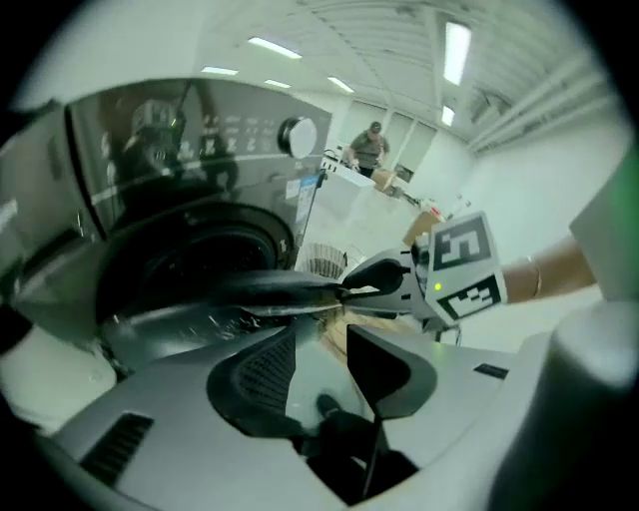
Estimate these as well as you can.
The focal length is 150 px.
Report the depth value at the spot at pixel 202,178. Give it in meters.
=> 0.142m
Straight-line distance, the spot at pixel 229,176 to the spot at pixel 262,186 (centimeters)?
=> 6.1cm
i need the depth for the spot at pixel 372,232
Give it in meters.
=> 2.405m
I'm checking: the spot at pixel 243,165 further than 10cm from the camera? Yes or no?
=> yes
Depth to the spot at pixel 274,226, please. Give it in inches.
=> 12.7in
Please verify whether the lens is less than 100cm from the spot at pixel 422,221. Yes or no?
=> no
